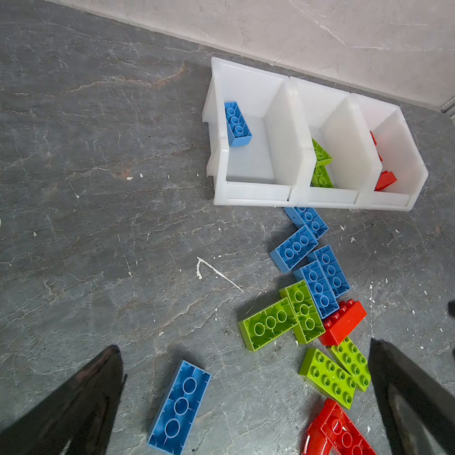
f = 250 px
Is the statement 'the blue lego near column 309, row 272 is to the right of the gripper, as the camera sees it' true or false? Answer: true
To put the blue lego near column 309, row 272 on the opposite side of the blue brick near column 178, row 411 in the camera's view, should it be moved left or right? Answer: left
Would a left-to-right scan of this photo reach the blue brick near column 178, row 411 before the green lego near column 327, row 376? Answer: yes
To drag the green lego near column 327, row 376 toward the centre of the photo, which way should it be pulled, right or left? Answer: left
